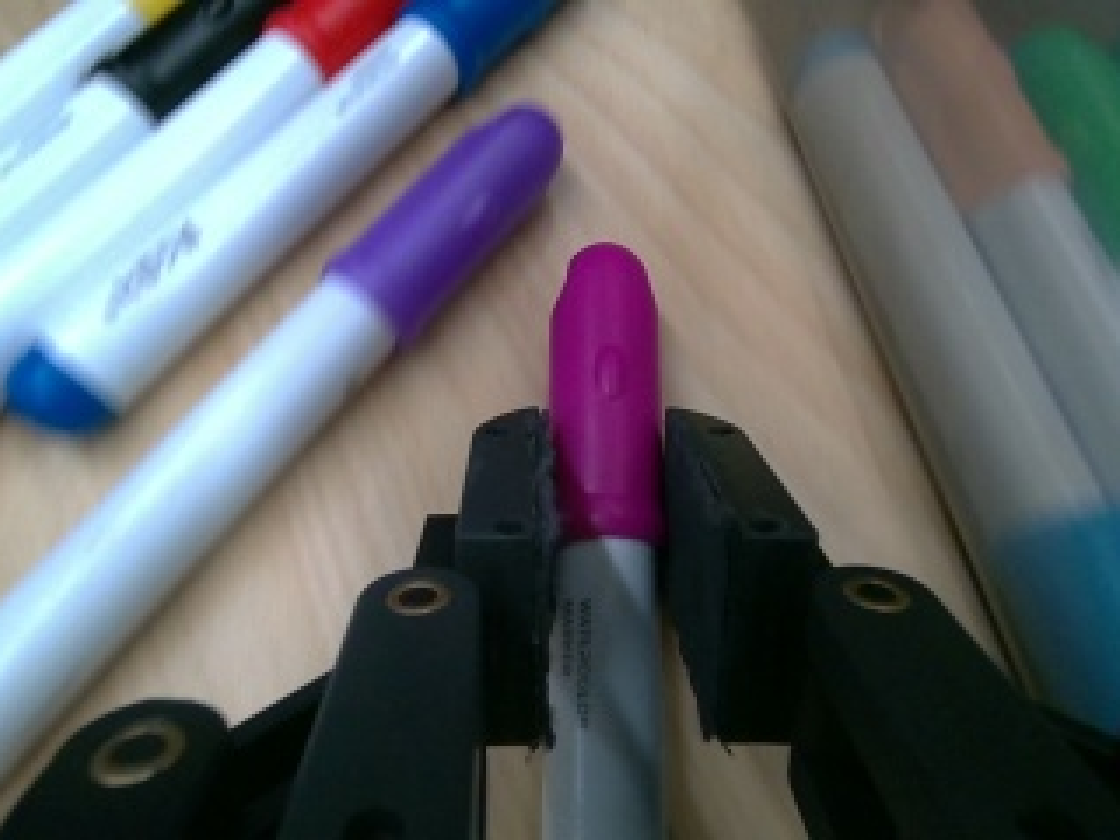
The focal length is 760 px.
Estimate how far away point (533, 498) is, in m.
0.077
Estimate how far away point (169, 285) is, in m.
0.111
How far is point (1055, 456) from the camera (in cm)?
9.7
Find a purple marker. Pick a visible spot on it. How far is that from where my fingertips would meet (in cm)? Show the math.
Where the fingertips would meet: pixel (601, 479), depth ~ 11.2 cm
Purple marker: pixel (600, 782), depth ~ 7.8 cm
Forward = object depth - fingertip depth = 7.8 - 11.2 = -3.4 cm
Right of the fingertips ~ -0.3 cm
Down from the fingertips ~ 2.9 cm
Straight-line distance = sqrt(forward**2 + right**2 + down**2) = sqrt((-3.4)**2 + (-0.3)**2 + 2.9**2) = 4.5 cm
